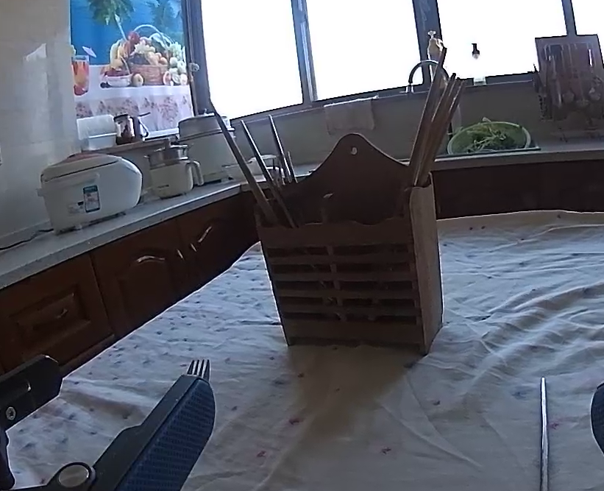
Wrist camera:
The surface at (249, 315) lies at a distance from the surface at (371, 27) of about 1.9 meters.
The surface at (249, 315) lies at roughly 0.5 meters from the camera.
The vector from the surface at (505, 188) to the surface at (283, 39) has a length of 1.5 meters.
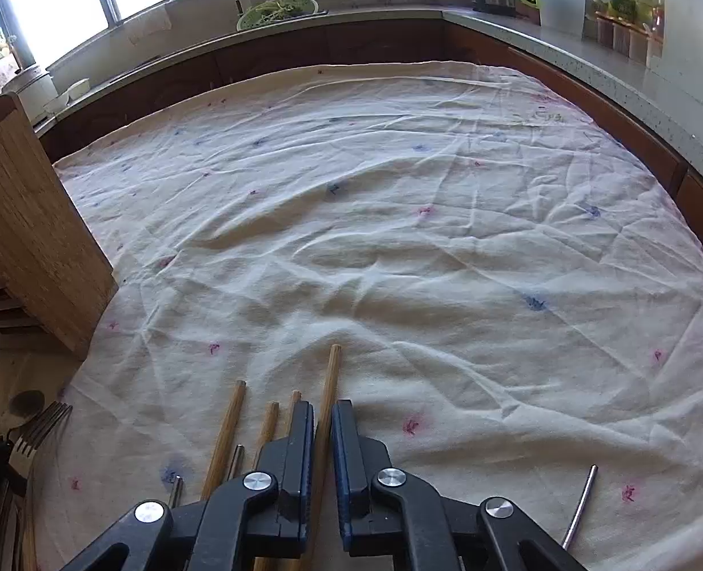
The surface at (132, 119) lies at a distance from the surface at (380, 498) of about 1.4 meters.
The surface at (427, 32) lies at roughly 0.9 meters from the camera.
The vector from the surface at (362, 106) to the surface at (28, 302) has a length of 0.3 meters.
